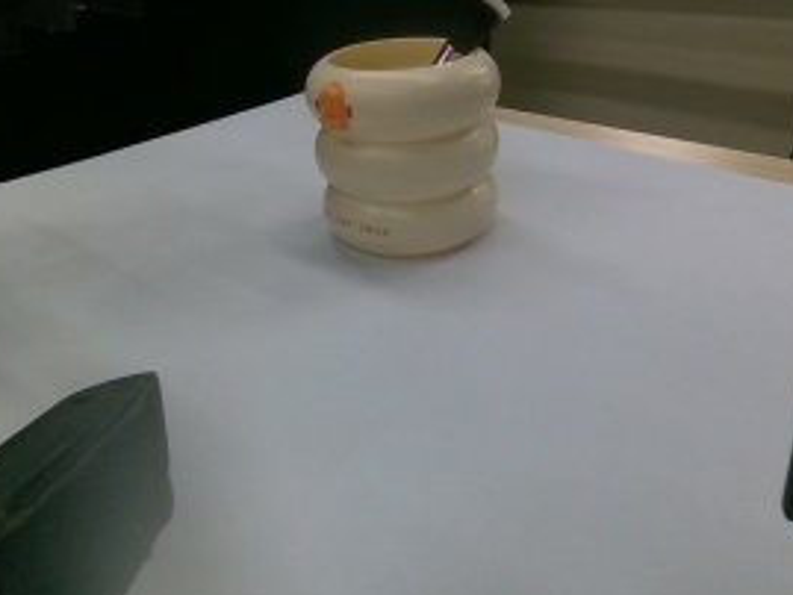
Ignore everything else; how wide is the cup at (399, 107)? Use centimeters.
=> Side to side, the width of the cup at (399, 107) is about 9.5 cm.
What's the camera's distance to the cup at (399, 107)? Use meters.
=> In camera coordinates, the cup at (399, 107) has a depth of 0.304 m.
